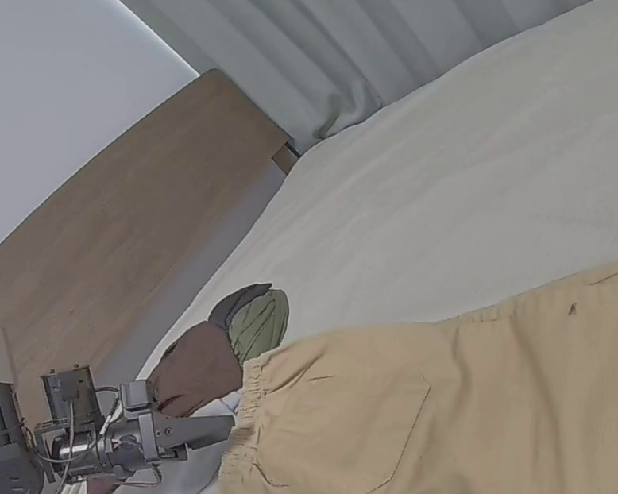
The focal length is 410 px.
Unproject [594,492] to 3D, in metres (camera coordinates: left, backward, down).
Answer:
(-0.162, -0.176, 0.128)

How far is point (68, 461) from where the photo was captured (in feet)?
1.024

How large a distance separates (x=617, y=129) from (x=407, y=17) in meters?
0.867

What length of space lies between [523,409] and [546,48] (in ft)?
2.706

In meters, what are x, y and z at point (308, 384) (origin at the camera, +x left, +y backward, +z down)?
(0.000, -0.396, 0.136)

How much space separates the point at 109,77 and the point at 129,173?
39.6cm

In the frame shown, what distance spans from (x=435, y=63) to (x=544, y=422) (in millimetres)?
1172

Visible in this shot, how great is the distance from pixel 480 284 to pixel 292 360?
8.02 inches

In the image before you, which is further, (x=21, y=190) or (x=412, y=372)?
(x=21, y=190)

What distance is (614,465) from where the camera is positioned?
0.179 metres

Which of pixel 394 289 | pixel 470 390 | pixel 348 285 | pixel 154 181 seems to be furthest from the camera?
pixel 154 181

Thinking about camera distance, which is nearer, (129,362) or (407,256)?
(407,256)

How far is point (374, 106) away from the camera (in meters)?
1.365

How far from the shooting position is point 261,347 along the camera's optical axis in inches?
23.05

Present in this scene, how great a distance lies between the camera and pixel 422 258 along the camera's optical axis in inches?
19.49

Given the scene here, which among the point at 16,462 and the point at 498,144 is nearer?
the point at 16,462

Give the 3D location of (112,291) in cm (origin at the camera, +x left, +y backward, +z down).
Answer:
(52.1, -102.2, 10.7)

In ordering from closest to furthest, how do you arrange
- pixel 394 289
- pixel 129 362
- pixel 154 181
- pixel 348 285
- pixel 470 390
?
pixel 470 390 → pixel 394 289 → pixel 348 285 → pixel 129 362 → pixel 154 181

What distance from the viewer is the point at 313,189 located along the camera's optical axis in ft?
3.612

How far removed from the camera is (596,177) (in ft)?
1.250

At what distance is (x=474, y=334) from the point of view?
32.5 centimetres

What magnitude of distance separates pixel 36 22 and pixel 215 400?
1407 mm

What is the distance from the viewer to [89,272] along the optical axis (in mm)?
1003
